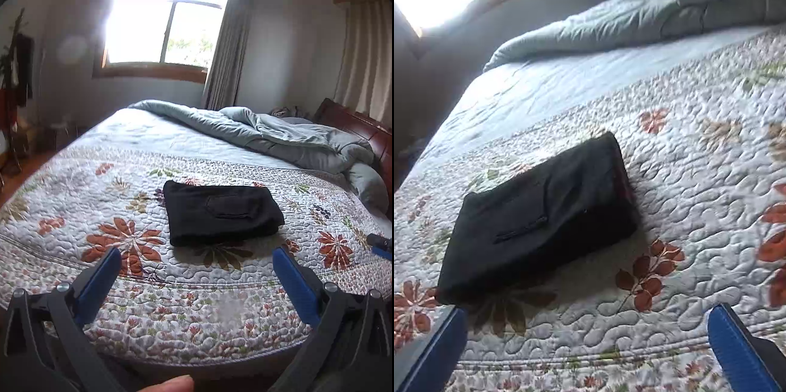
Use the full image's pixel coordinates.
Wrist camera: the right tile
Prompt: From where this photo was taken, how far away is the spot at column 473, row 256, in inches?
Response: Close to 16.8 inches.

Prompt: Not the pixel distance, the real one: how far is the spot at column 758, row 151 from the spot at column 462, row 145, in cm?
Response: roughly 89.4 centimeters

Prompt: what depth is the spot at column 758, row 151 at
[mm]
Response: Roughly 379 millimeters from the viewpoint.

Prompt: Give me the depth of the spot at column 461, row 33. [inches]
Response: Close to 76.9 inches.

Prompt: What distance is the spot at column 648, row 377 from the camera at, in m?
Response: Estimated at 0.249 meters.

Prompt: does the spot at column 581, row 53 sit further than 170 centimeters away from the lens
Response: no

